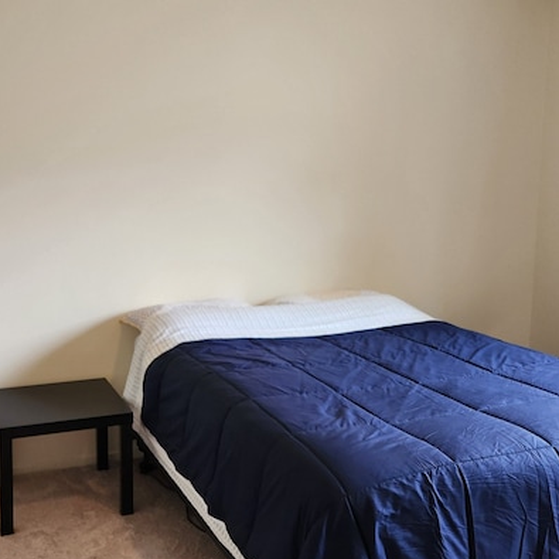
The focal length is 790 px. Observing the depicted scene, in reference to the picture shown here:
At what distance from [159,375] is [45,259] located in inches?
28.4

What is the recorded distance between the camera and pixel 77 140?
3.17 m

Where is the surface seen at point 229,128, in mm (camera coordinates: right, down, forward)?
(-219, -667, 3451)

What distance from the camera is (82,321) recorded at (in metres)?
3.29

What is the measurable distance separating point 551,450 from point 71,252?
1997 mm

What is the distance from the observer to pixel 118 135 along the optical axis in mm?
3237

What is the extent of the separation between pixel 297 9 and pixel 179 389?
5.95ft

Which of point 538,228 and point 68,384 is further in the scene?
point 538,228

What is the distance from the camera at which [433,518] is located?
1919mm

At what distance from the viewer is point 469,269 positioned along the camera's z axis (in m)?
4.11

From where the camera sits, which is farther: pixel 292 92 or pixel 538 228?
pixel 538 228

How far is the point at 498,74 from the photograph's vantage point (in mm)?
3991

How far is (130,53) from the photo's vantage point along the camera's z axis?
10.6 feet

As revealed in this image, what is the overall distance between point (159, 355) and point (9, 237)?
0.79m

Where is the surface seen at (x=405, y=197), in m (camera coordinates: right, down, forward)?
(0.61, -0.40, 3.90)

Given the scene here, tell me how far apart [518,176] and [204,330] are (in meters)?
1.99

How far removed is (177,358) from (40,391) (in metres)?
0.65

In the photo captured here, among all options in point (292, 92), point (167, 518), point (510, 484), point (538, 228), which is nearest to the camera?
point (510, 484)

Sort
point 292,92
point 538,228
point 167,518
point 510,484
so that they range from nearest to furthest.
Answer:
point 510,484 → point 167,518 → point 292,92 → point 538,228

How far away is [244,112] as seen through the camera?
137 inches

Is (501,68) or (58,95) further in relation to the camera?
(501,68)

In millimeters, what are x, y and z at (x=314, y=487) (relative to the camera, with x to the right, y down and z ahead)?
(84, 502, 1928)

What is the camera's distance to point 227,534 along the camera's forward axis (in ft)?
7.52
